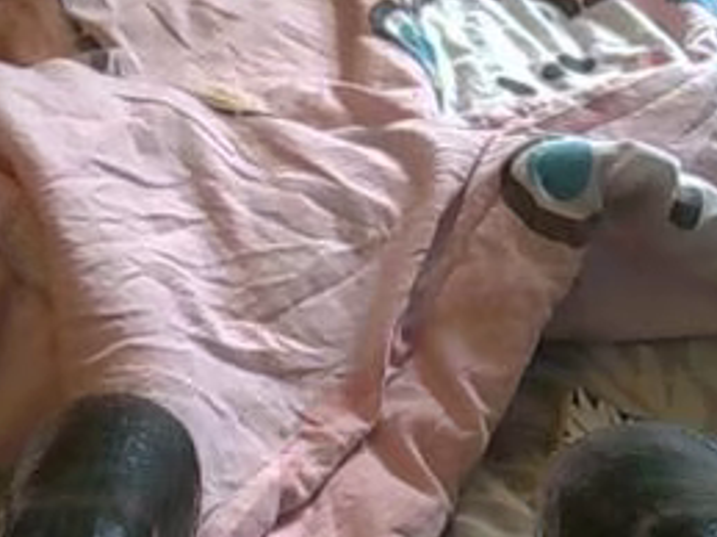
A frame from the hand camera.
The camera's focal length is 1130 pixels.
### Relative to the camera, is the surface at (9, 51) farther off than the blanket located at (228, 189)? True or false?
true

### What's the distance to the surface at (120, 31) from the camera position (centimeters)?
57.2 cm

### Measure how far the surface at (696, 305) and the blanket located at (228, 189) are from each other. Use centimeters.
19.5 cm

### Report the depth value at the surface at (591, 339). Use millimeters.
463 mm

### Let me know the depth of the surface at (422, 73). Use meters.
0.587 m

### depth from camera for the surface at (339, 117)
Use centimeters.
54.9 cm

